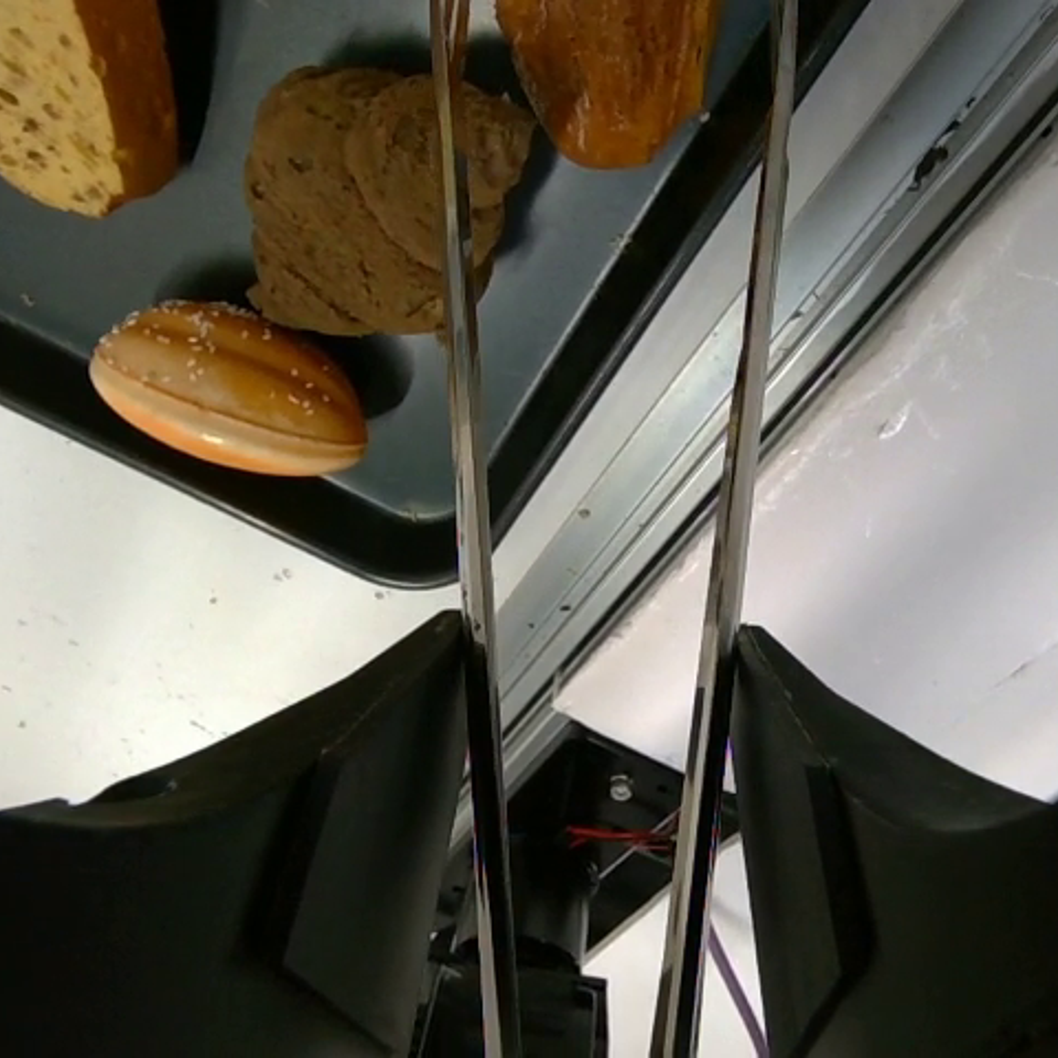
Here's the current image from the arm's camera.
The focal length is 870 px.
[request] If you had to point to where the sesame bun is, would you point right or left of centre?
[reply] Left
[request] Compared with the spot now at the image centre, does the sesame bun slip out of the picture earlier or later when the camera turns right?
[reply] Earlier
